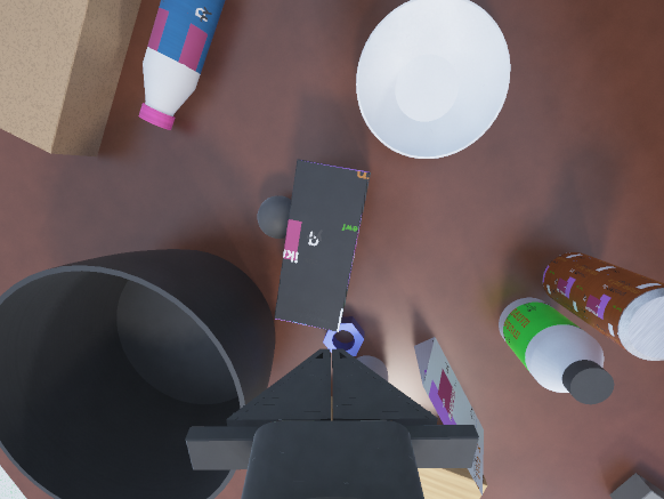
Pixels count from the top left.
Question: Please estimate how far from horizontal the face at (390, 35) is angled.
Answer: 44°

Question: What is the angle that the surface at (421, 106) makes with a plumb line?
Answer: 90°

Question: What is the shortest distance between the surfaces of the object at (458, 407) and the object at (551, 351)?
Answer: 0.063 m

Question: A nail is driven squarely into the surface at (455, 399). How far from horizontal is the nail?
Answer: 17°

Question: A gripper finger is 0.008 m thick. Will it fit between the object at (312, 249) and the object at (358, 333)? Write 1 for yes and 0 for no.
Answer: 1

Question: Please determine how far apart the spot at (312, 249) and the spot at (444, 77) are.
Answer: 0.202 m

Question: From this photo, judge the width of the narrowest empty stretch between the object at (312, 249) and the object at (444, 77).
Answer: 0.027 m

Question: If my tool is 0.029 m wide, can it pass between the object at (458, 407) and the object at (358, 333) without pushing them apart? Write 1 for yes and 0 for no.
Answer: 1

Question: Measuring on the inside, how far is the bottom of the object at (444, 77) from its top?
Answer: 0.031 m

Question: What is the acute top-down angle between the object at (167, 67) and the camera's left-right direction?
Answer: 64°

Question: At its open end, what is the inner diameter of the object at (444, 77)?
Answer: 0.125 m

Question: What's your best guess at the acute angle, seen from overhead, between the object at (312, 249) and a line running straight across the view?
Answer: 80°

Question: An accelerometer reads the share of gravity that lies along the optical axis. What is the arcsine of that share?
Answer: 78°

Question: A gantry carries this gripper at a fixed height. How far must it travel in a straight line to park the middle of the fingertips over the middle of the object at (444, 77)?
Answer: 0.172 m

